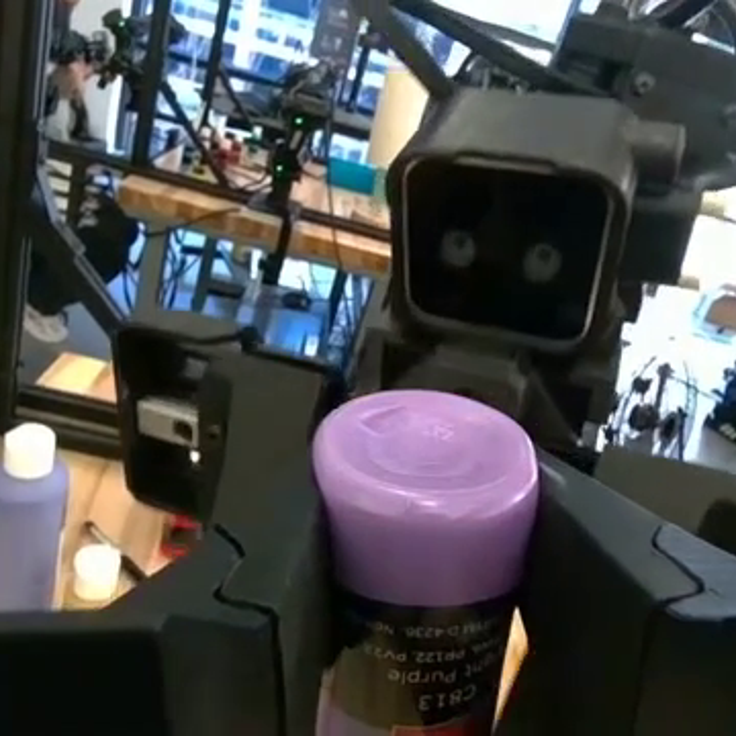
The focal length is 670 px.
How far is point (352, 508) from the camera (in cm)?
8.2
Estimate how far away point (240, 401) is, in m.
0.143
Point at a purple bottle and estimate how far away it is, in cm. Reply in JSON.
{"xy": [424, 458], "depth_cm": 8.8}
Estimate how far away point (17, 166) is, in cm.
53.1
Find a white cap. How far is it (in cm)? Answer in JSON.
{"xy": [29, 440], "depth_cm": 39.4}
